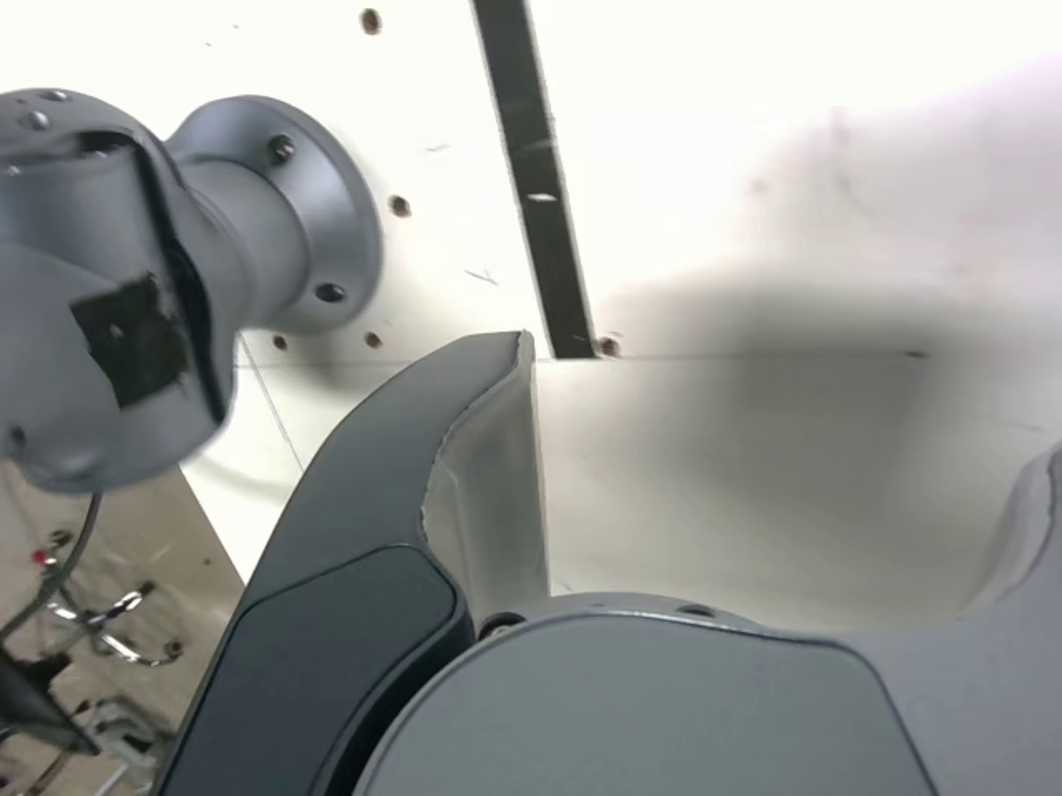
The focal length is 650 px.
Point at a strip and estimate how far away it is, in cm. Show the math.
Position in the image: (535, 184)
Edge pixels: (515, 183), (559, 173)
Size in pixels = √((559 - 515)² + (183 - 173)²) = 45 px
True size ≈ 1.7 cm
Depth = focal length × true size / size in pixels = 650 × 1.7 / 45 = 24.6 cm
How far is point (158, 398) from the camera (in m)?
0.211
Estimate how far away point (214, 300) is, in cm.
22.2
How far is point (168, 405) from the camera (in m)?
0.214
